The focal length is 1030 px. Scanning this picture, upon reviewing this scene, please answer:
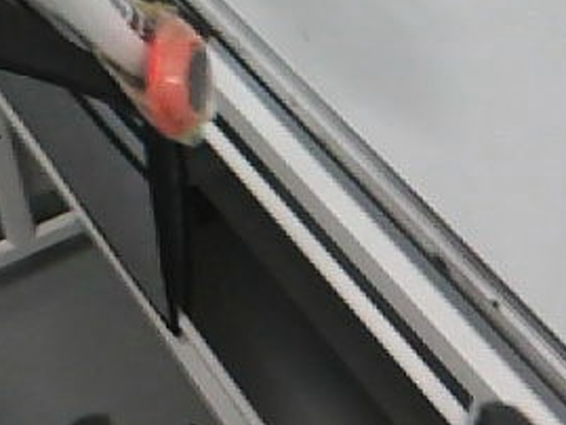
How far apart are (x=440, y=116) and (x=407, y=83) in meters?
0.020

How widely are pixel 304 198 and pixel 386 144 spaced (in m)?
0.086

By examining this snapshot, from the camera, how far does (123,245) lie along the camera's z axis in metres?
0.839

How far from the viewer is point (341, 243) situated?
480mm

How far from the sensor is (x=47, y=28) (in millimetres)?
253

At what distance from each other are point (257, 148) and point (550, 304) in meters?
0.200

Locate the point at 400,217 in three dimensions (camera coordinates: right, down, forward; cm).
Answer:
(4.9, 0.2, 42.3)

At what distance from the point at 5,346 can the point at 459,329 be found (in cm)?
96.2

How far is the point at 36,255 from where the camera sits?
4.540 feet

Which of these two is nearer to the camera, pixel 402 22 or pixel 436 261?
pixel 402 22

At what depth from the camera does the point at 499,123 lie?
345mm

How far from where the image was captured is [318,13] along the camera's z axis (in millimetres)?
420

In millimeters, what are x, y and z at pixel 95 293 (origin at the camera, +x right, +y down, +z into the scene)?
(-244, 105, 1347)

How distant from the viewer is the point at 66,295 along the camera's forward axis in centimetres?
134.3

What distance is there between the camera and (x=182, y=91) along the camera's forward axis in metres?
0.257

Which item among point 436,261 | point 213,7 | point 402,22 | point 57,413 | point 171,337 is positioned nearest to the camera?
point 402,22

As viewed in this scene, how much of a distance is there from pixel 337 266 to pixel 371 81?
14.0 centimetres

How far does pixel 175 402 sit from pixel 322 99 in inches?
33.61

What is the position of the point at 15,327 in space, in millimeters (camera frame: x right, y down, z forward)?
(-337, 145, 1309)

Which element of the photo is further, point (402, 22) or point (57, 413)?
point (57, 413)

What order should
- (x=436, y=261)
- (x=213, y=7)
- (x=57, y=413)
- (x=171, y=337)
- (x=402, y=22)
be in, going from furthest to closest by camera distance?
(x=57, y=413) → (x=171, y=337) → (x=213, y=7) → (x=436, y=261) → (x=402, y=22)

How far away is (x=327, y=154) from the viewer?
49.8 cm
